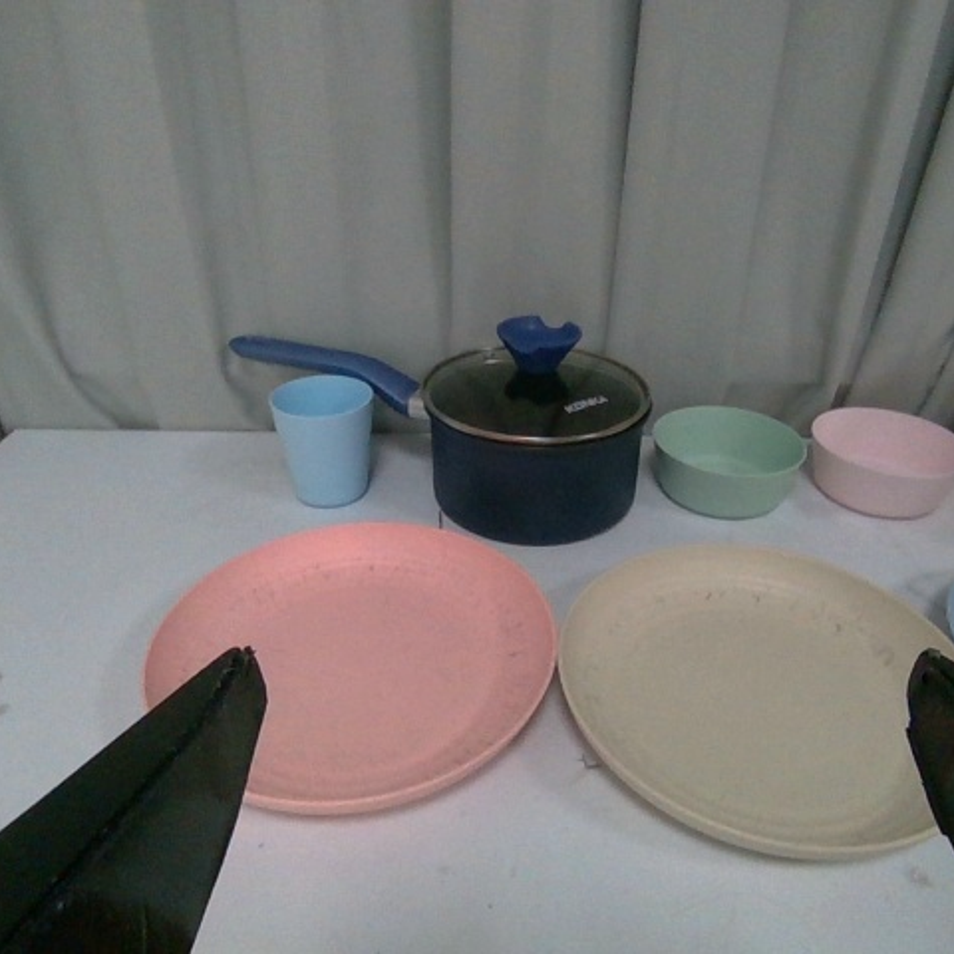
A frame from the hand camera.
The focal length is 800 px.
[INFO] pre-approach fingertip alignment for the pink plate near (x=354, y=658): left 91mm, down 249mm
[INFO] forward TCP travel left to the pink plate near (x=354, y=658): 275mm
